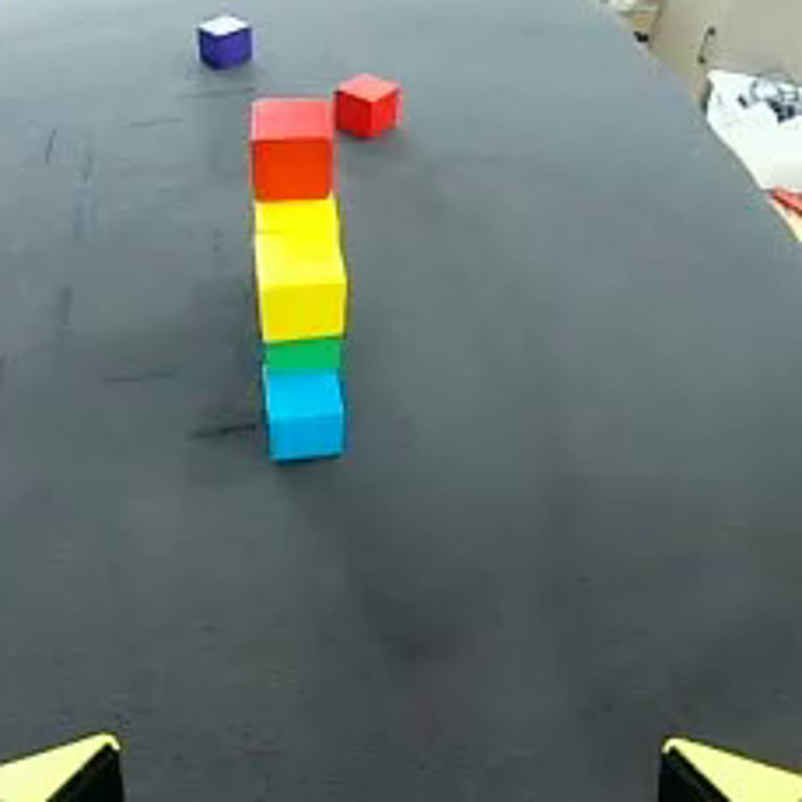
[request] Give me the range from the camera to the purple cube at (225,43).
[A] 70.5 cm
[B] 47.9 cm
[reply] [B]
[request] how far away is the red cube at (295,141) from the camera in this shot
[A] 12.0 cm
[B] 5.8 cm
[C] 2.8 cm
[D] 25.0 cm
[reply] [D]
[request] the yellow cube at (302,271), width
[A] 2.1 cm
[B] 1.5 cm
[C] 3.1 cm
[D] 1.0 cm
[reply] [C]
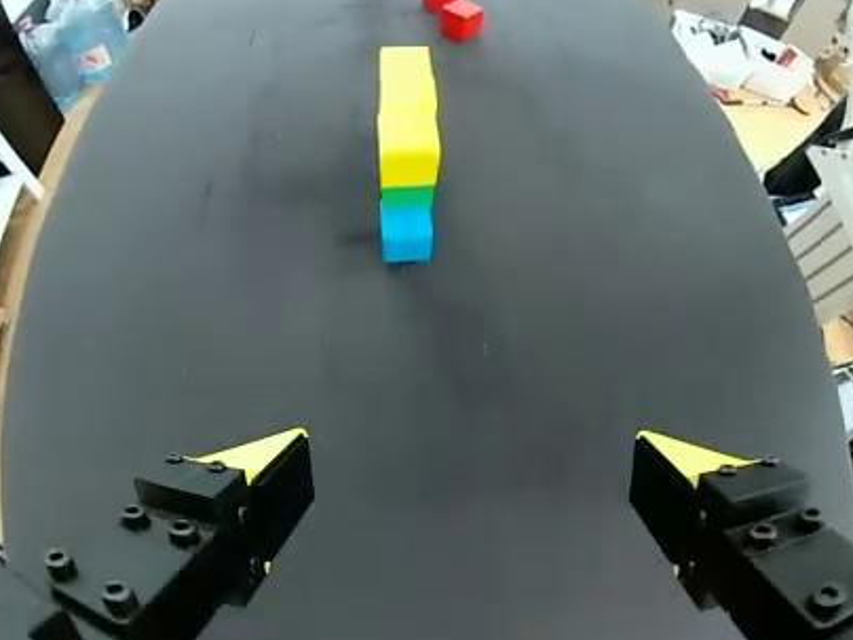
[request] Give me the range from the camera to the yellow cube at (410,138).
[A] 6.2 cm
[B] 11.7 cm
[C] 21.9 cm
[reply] [C]
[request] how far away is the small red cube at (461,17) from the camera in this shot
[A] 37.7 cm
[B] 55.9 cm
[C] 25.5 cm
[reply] [A]
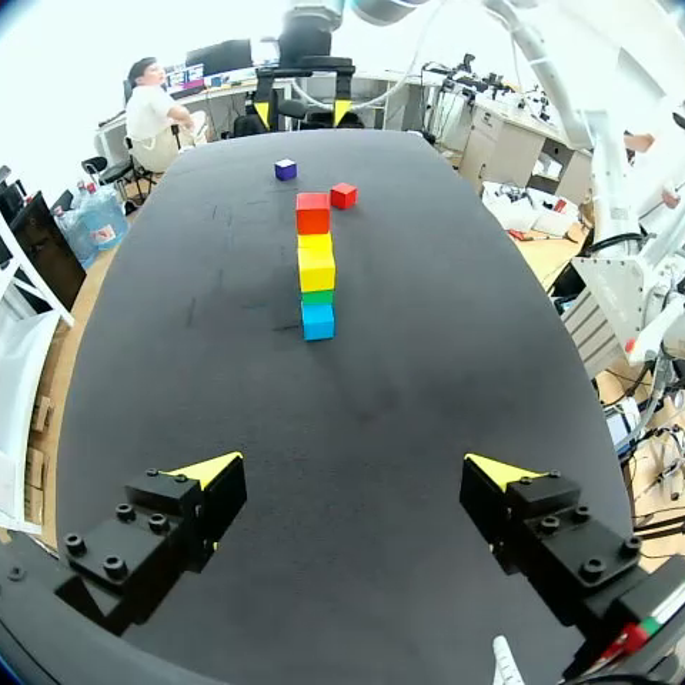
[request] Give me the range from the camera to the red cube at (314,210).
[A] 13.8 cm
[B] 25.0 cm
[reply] [B]
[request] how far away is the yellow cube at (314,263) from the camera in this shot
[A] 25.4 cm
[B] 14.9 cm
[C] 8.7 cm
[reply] [A]
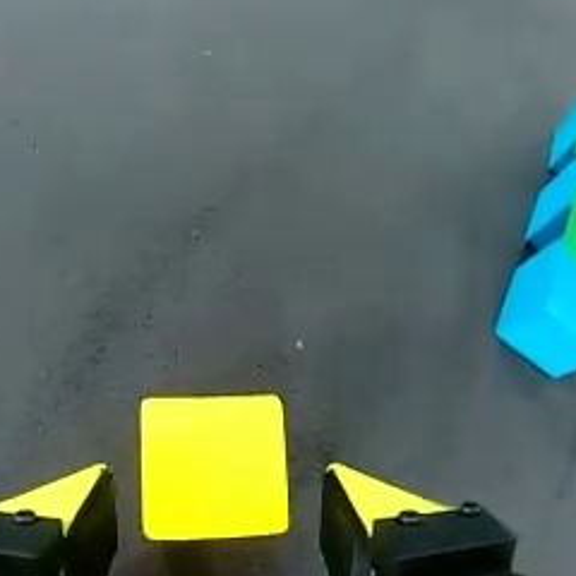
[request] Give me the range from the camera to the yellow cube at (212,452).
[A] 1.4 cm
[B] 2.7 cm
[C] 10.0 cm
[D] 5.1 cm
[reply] [C]
